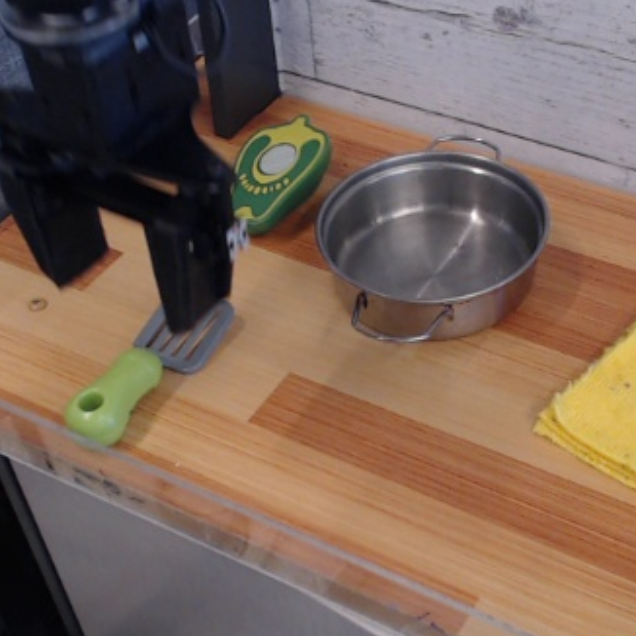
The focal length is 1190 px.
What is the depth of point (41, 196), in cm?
40.4
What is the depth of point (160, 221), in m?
0.37
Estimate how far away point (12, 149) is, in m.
0.40
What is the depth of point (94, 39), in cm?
34.0
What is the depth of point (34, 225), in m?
0.41
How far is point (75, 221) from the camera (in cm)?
42.2
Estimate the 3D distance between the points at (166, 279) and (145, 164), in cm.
3.9
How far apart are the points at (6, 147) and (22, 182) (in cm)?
2.2
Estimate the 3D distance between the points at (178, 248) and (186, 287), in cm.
1.7
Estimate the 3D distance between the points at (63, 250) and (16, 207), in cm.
2.4
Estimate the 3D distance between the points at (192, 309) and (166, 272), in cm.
1.7
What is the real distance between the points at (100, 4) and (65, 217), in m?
0.10
